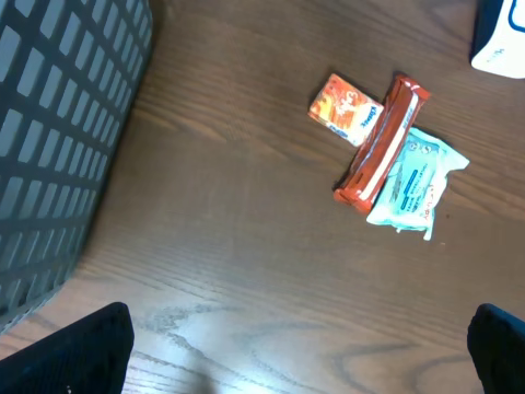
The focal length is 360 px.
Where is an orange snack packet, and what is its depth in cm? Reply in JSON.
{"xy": [346, 111], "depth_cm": 41.7}
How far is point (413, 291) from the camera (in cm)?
44.2
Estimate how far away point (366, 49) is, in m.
0.458
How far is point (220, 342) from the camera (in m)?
0.409
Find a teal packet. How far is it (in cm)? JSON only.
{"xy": [417, 178], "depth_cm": 42.3}
